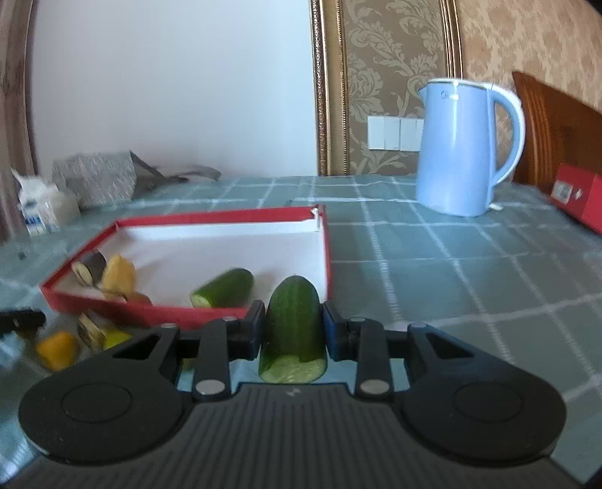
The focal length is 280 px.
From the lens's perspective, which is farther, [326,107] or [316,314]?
[326,107]

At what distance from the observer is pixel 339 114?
652 millimetres

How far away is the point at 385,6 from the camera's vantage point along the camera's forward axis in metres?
0.511

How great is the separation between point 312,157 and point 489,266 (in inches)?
24.21

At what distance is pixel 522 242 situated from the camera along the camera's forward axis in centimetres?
31.8

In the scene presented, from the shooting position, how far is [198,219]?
0.375 metres

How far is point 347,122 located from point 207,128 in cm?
41.5

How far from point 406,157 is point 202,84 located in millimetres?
626

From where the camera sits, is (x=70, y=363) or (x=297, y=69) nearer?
(x=70, y=363)

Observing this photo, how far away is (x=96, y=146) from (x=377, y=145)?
0.971 meters

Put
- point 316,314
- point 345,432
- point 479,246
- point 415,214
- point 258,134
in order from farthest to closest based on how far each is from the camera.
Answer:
point 258,134 → point 415,214 → point 479,246 → point 316,314 → point 345,432

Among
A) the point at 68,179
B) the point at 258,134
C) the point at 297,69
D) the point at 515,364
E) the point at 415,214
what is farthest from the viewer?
the point at 258,134

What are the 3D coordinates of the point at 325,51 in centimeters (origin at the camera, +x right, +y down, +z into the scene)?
(7.8, -46.6, 57.9)

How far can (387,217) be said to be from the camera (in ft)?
1.379

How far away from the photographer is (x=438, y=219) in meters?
0.406

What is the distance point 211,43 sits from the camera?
2.163ft

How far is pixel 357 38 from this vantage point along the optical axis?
563 mm

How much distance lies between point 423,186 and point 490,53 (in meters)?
0.608

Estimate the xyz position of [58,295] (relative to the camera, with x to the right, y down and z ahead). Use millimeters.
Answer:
(-245, 58, 212)

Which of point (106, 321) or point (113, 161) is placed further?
point (113, 161)

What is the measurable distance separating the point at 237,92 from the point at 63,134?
2.544ft

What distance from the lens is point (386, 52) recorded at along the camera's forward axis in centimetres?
57.3

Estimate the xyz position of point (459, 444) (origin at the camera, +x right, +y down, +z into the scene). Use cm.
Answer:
(3.1, 3.8, 3.4)
